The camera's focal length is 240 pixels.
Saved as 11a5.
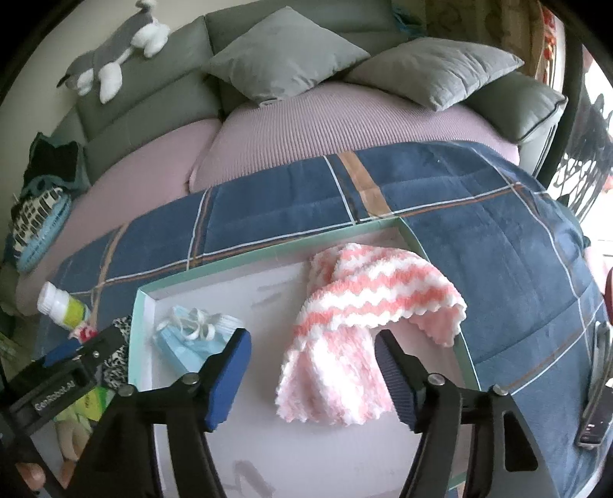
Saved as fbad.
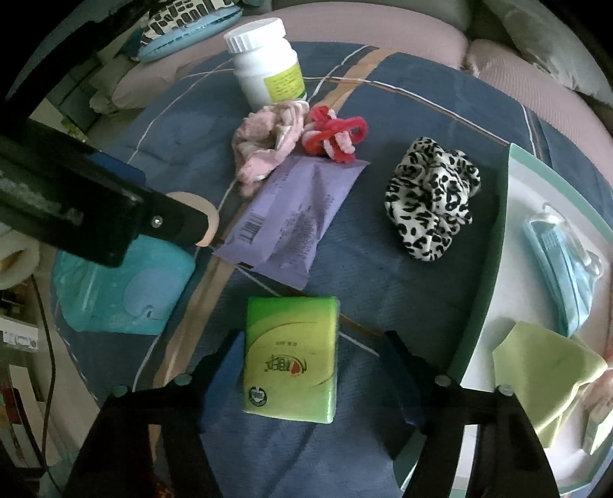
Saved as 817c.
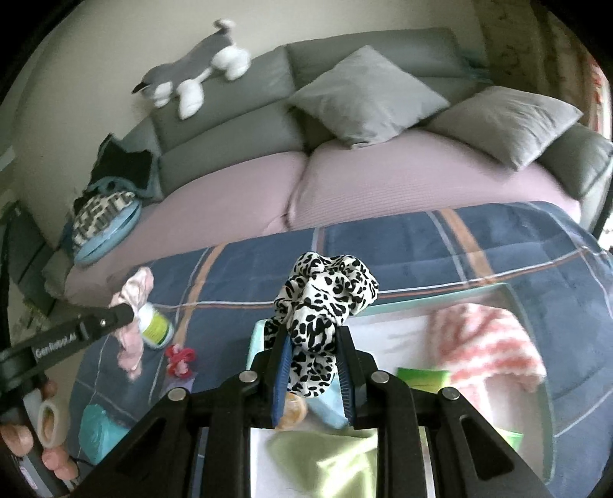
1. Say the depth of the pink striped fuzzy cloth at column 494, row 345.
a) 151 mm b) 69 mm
a) 151 mm
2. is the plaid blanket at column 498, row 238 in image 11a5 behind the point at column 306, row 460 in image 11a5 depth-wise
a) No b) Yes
b) Yes
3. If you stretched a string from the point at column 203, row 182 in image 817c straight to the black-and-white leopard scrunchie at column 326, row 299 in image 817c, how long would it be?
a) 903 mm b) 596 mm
a) 903 mm
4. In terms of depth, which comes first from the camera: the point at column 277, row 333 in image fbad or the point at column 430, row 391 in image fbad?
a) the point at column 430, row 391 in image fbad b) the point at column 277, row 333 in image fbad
a) the point at column 430, row 391 in image fbad
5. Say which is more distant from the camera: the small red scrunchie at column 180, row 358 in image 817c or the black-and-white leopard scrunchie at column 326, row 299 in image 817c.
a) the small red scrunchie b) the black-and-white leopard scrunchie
a) the small red scrunchie
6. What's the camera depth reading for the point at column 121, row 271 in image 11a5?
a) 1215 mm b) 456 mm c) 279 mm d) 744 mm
c) 279 mm
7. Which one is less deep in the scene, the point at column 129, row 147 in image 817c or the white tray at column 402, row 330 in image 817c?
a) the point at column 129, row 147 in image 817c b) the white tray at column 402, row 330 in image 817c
b) the white tray at column 402, row 330 in image 817c
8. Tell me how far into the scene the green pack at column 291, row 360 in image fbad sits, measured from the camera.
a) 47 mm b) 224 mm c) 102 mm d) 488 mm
c) 102 mm
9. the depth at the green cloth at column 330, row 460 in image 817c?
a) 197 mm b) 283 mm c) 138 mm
c) 138 mm
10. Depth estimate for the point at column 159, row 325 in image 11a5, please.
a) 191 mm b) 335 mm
a) 191 mm
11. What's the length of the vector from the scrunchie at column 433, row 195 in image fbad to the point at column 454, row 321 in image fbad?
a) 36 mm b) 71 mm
b) 71 mm
